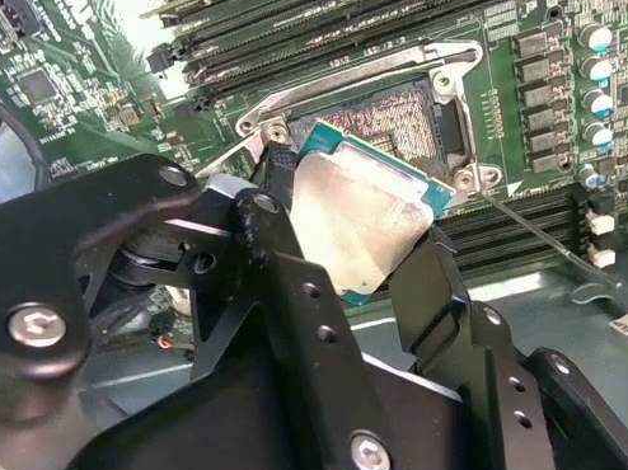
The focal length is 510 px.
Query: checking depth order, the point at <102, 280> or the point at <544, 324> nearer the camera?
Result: point at <102, 280>
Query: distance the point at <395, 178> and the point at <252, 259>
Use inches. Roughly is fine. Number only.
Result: 2
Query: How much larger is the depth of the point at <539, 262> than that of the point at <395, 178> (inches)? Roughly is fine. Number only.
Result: 4
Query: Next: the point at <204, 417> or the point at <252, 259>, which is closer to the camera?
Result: point at <204, 417>
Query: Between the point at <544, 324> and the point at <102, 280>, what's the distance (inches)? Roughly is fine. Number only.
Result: 8
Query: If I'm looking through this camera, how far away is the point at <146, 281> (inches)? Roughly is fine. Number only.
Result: 4
